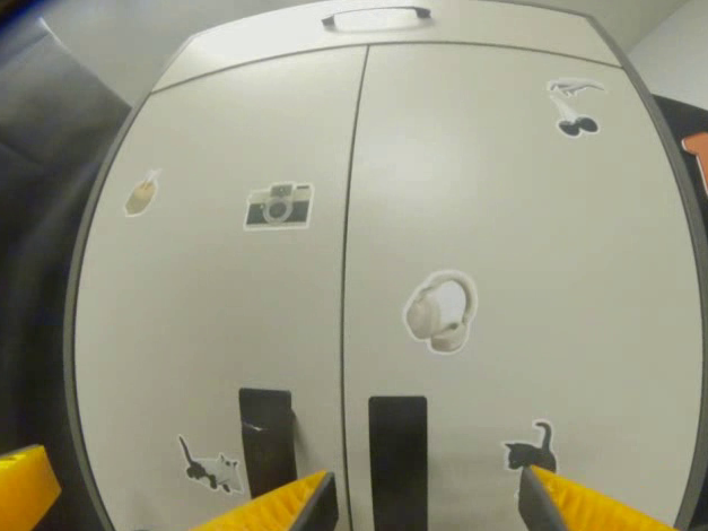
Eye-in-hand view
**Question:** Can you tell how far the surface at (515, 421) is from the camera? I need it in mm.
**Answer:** Approximately 154mm.

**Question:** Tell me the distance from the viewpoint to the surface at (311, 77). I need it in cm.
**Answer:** Approximately 25.5cm.

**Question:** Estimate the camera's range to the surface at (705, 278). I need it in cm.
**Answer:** Approximately 14.9cm.

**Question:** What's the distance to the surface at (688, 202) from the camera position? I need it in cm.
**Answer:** Approximately 16.6cm.

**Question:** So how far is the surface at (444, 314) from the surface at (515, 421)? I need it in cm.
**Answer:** Approximately 7.5cm.

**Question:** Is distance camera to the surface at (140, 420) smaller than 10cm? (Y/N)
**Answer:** N.

